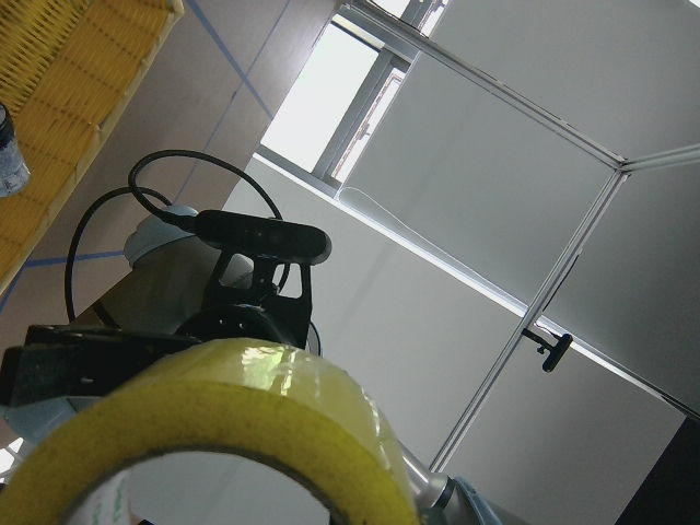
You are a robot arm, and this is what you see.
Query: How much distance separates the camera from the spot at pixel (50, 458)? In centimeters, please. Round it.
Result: 11 cm.
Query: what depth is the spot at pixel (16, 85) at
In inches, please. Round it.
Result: 18 in.
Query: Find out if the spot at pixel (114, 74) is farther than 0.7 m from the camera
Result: No.
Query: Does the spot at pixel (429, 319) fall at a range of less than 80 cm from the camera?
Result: No.
